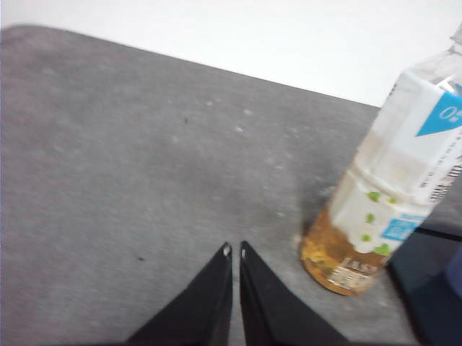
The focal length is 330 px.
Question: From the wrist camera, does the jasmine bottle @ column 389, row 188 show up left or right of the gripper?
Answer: Right, no doubt.

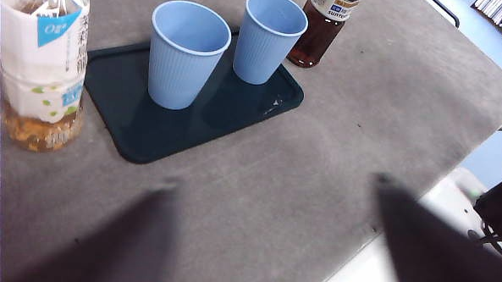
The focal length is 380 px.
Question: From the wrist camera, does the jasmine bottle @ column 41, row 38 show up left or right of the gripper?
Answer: Left, no doubt.

